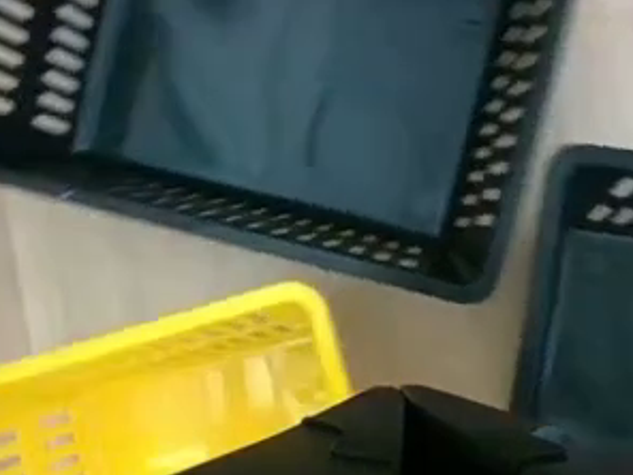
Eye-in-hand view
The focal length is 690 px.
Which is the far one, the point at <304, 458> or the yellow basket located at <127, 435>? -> yellow basket located at <127, 435>
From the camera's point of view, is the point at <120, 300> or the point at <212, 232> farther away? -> point at <120, 300>
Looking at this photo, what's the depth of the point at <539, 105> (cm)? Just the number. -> 16.4
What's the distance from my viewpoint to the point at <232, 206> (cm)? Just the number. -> 20.9
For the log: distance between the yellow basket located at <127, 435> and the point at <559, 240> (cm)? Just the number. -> 15.3
